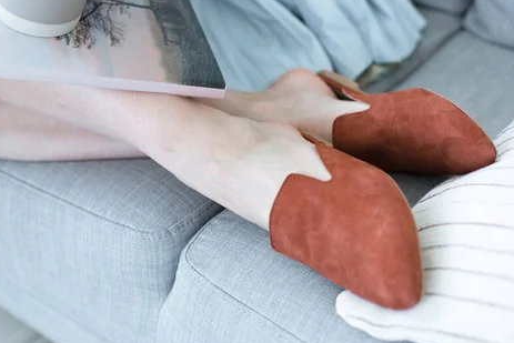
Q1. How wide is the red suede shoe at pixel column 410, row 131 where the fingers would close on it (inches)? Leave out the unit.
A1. 3.5

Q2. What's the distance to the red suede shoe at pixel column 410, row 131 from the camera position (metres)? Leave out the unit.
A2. 1.124

